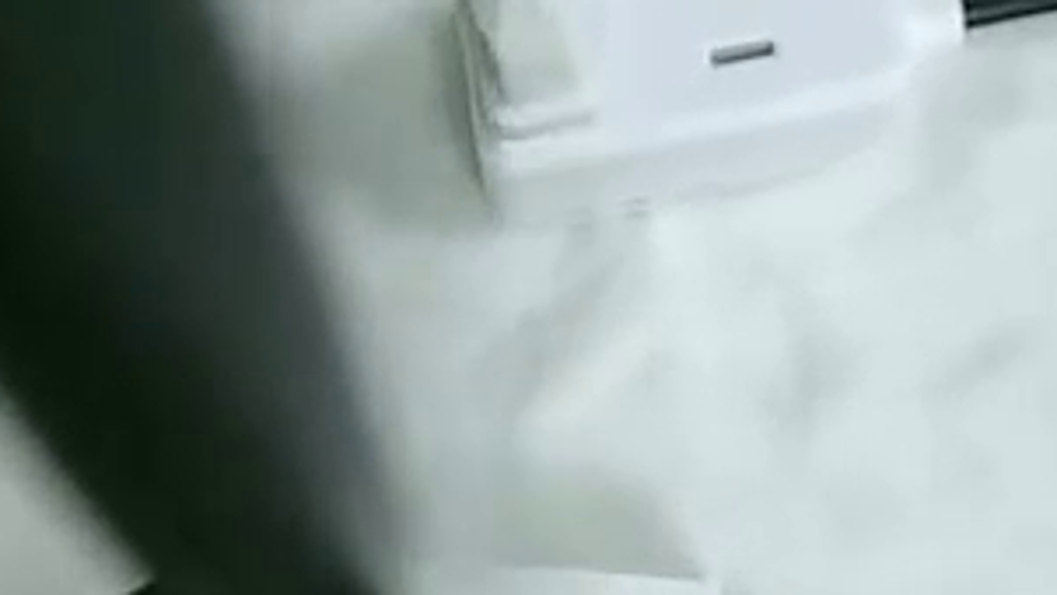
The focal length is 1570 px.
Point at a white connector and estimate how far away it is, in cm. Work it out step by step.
Position in the image: (694, 50)
Endpoints: (468, 59), (954, 44)
Size in the image = √((954 − 468)² + (59 − 44)²) = 486 px
Actual size ≈ 6.0 cm
Distance from the camera = focal length × actual size / size in the image = 1570 × 6.0 / 486 = 19.4 cm
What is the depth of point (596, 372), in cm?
19.4
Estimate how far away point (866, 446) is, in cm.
18.6
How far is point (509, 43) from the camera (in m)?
0.203
